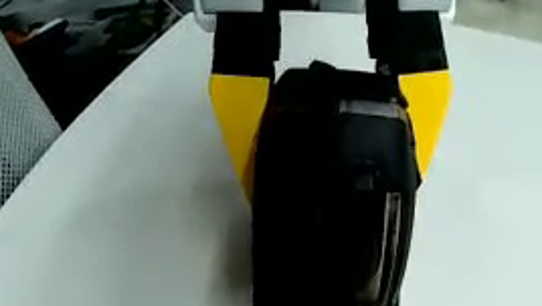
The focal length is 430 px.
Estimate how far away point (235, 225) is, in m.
0.195
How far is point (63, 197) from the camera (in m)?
0.201
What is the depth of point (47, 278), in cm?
16.1
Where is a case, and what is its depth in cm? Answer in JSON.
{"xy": [334, 209], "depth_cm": 10.5}
